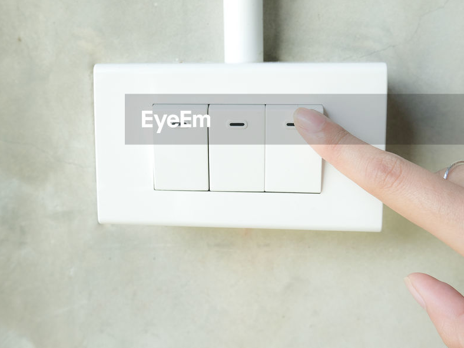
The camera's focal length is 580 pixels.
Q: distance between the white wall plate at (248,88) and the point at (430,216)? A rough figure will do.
85 mm
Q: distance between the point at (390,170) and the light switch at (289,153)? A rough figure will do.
42 mm
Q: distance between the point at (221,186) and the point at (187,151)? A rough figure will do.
20 mm
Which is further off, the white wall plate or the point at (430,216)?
The white wall plate
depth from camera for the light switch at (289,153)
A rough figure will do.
233 mm
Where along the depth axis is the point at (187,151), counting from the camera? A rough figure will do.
237 mm
